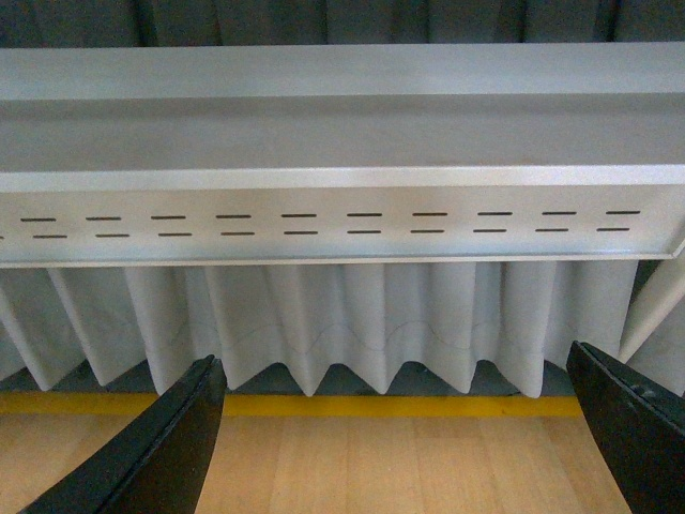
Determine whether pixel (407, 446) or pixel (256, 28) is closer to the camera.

pixel (256, 28)

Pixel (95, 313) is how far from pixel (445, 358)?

25.5 in

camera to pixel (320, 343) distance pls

30.5 in

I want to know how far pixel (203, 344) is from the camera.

32.6 in

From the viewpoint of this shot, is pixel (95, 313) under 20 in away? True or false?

false

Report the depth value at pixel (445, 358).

30.6 in

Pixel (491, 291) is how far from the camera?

29.8 in

